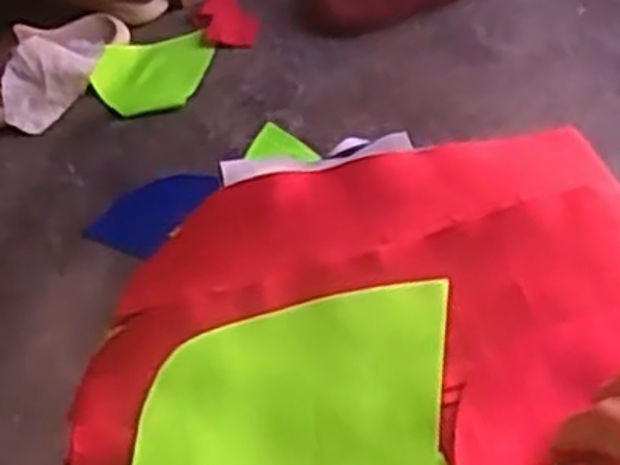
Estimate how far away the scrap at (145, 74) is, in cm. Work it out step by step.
Endpoints: (89, 82), (211, 63)
True size ≈ 15.1 cm
Apparent size = sqrt((211 - 89)^2 + (82 - 63)^2) = 123 px
Focal length ≈ 990 px
Depth = focal length * true size / apparent size = 990 * 15.1 / 123 = 121.5 cm
